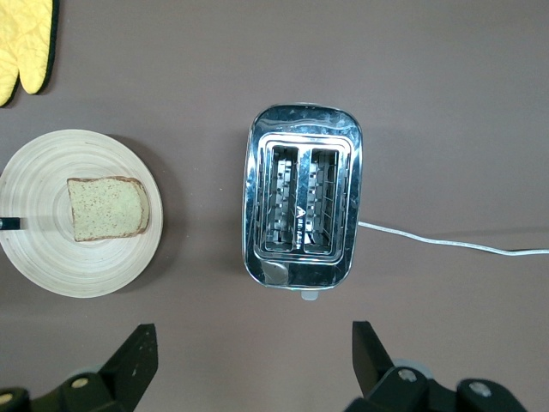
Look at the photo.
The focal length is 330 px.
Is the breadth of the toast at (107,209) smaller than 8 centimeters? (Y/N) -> N
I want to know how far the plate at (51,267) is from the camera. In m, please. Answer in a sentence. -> Measured from the camera, the plate at (51,267) is 0.612 meters away.
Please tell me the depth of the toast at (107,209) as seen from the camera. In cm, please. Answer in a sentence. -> In camera coordinates, the toast at (107,209) has a depth of 59.5 centimeters.
